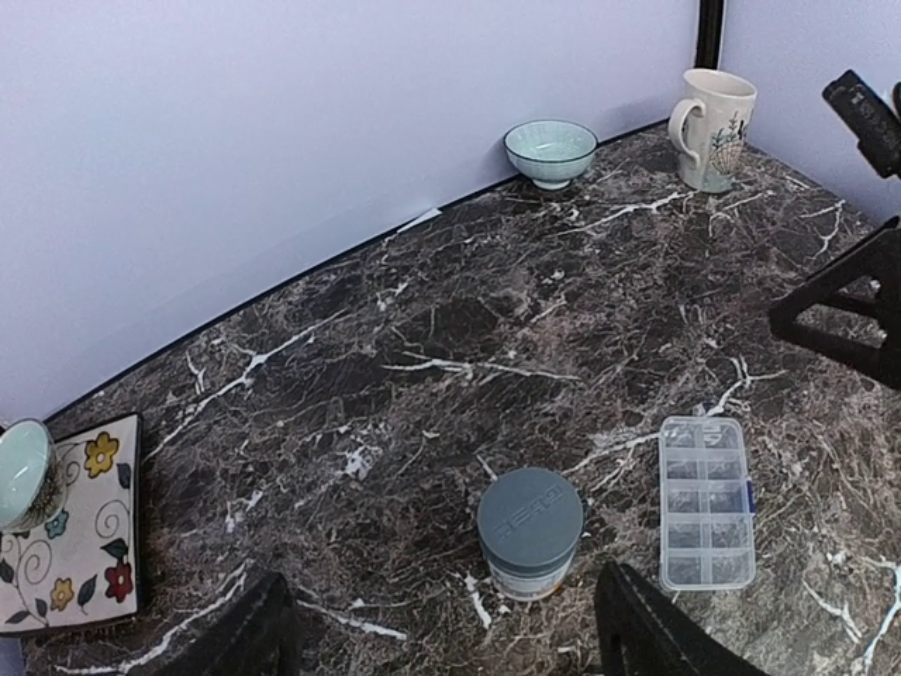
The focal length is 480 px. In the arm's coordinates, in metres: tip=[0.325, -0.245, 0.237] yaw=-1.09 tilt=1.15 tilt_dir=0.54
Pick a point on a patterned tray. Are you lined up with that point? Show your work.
Patterned tray: pixel (71, 569)
Spot straight below the gripper: (492, 661)
Offset right in the picture ≈ -0.369 m
Offset up in the picture ≈ 0.035 m
Picture right, in the arm's axes = (cos(yaw), sin(yaw)) = (cos(-1.09), sin(-1.09)) = (0.462, -0.887)
Picture up, in the arm's axes = (-sin(yaw), cos(yaw)) = (0.887, 0.462)
Move = offset right * picture right + offset up * picture up = -0.369 * (0.462, -0.887) + 0.035 * (0.887, 0.462) = (-0.139, 0.343) m
Target = tip + move = (0.325, -0.245) + (-0.139, 0.343) = (0.186, 0.098) m
Length of the move = sqrt((-0.139)^2 + 0.343^2) = 0.370 m
Lined up (within 0.02 m)? 0.370 >= 0.02, so no
